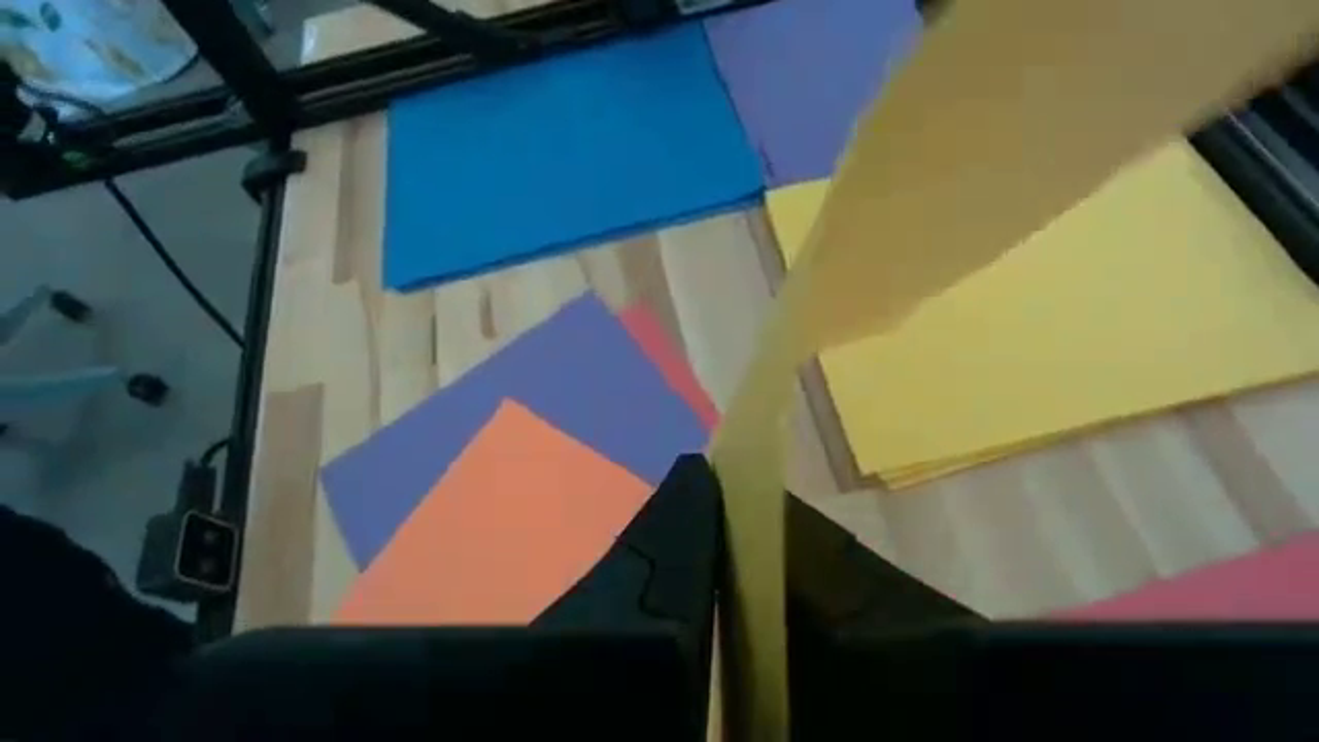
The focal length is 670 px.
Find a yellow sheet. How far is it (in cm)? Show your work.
Location: (1142, 312)
Opposite edges: (825, 374), (1277, 247)
Size in the image = √((1277 - 825)² + (374 - 247)²) = 470 px
Real size ≈ 31.4 cm
Depth = focal length · real size / size in the image = 670 · 31.4 / 470 = 44.8 cm
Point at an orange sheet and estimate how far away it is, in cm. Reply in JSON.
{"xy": [532, 503], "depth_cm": 42.6}
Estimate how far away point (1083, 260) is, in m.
0.456
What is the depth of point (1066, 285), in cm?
44.9
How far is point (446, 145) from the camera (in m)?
0.602
